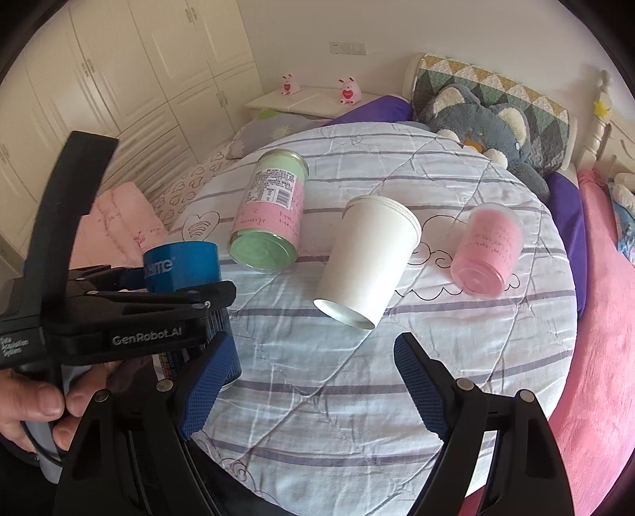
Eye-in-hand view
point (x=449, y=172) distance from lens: 29.2 cm
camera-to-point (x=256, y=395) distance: 18.1 cm
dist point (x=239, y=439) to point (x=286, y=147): 41.8 cm
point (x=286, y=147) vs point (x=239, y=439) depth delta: 22.4 cm
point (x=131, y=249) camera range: 67.3 cm
